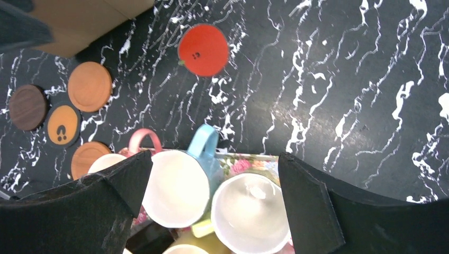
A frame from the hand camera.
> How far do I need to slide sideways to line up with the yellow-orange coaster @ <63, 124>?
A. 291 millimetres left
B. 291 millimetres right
A.
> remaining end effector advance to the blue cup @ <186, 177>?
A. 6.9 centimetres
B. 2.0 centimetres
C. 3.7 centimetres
C.
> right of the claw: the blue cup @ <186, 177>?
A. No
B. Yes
A.
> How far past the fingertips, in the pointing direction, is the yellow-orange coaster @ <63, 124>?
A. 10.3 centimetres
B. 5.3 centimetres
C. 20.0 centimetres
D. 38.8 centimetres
C.
